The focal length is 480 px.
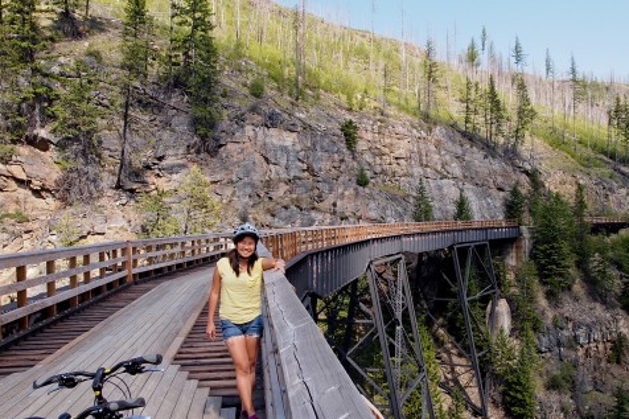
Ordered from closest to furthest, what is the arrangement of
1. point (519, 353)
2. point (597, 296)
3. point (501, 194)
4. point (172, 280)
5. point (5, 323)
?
1. point (5, 323)
2. point (172, 280)
3. point (519, 353)
4. point (597, 296)
5. point (501, 194)

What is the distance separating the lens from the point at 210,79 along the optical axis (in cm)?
4554

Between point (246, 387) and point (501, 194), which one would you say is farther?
point (501, 194)

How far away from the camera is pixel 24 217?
105ft

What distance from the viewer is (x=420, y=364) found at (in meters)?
21.8

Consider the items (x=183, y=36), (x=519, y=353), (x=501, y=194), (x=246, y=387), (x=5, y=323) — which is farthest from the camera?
(x=501, y=194)

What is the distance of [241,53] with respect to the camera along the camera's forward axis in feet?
199

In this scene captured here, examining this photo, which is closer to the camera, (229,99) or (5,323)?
(5,323)

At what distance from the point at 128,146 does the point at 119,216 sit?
745 cm

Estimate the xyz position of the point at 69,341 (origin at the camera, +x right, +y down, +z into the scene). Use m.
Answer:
(-3.85, 2.07, 7.67)

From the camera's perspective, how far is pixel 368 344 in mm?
38957

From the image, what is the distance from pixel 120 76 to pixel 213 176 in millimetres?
12074

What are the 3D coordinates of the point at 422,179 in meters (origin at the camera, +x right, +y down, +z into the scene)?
(12.45, -3.54, 54.95)

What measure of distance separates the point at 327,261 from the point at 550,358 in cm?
3042

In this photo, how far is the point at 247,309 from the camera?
4.17 m

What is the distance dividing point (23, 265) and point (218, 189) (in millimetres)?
33984

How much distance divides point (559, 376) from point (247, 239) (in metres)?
40.3

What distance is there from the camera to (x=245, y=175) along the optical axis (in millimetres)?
42792

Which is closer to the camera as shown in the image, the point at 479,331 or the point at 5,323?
the point at 5,323

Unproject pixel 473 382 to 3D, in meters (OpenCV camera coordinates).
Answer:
(12.34, 13.37, 37.33)

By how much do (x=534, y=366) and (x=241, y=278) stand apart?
39266mm

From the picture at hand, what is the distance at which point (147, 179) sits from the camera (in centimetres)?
3961

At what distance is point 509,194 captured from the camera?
201 ft
